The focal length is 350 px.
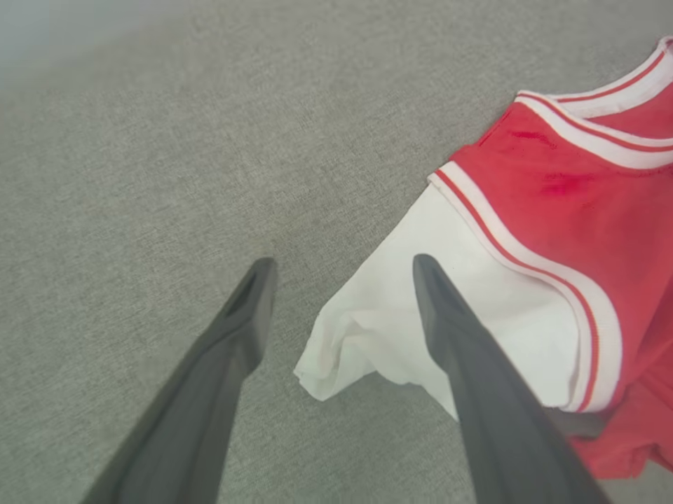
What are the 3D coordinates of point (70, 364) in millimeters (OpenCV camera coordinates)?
(-127, 54, 171)

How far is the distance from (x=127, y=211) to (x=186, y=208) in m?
0.03

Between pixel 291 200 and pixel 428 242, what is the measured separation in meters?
0.08

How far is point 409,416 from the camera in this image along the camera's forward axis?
16.5cm

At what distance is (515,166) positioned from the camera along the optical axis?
185mm

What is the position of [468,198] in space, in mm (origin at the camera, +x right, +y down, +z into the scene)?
(71, -29, 180)

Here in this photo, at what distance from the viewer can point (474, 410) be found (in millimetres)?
64

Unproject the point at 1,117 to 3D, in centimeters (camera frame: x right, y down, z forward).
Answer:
(-21.0, -8.4, 21.7)

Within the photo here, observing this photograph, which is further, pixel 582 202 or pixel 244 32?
pixel 244 32

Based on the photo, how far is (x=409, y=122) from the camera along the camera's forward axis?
0.661 feet

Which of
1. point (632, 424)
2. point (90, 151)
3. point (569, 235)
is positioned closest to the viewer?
point (632, 424)

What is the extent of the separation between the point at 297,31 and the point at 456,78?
0.11 metres

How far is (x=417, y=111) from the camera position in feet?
0.67

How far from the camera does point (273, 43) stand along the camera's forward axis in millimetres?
221

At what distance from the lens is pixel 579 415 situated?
0.16 m

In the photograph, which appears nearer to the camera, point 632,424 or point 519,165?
point 632,424

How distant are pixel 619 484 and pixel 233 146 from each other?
27.5 centimetres

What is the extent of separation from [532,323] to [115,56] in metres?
0.29

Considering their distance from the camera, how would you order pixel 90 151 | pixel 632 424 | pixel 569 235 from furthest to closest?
pixel 90 151, pixel 569 235, pixel 632 424

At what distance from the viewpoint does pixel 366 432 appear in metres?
0.16

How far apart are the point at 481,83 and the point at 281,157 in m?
0.14

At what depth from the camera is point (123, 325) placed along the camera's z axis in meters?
0.17

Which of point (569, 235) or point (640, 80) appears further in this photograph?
point (640, 80)
